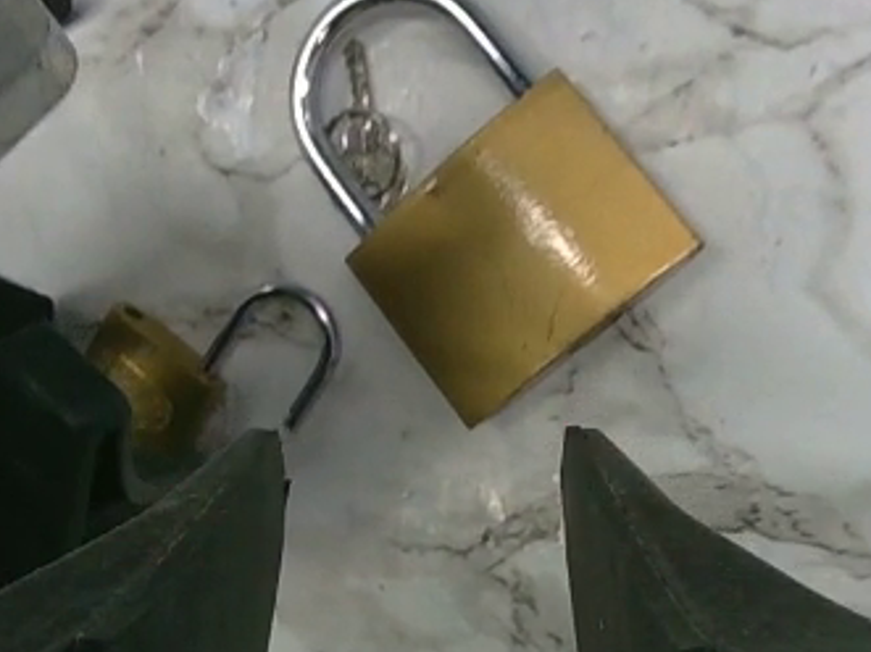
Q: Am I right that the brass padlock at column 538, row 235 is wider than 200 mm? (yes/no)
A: No.
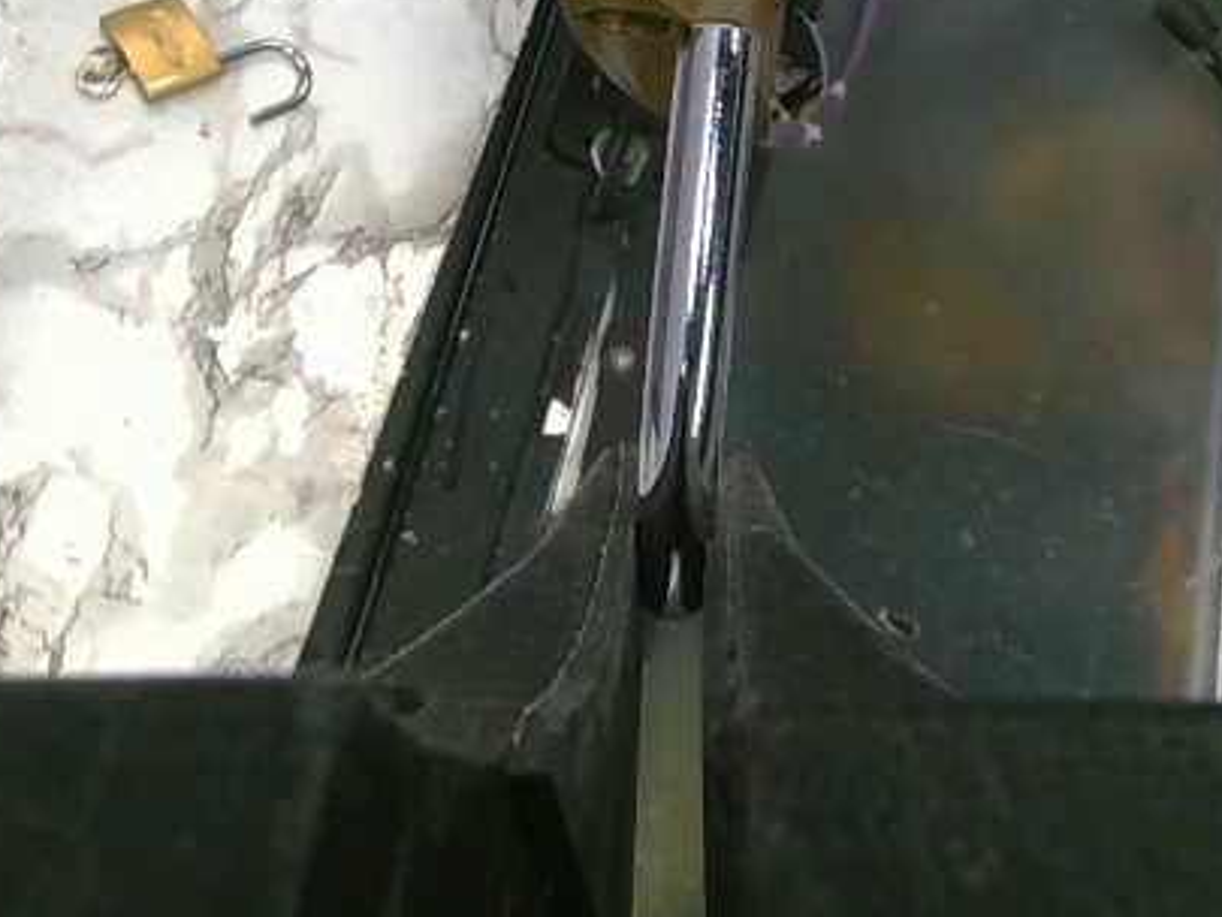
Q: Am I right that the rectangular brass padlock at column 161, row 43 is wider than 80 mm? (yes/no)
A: No.
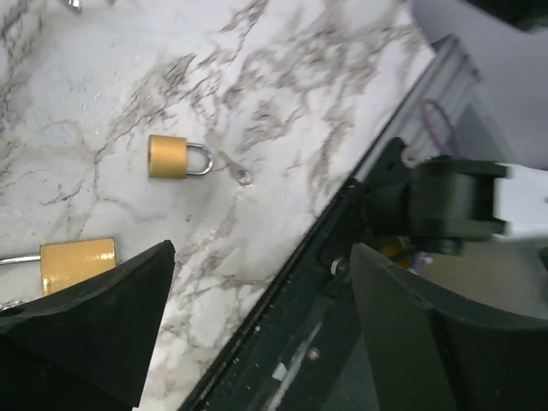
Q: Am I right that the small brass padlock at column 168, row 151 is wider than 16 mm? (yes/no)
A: Yes.
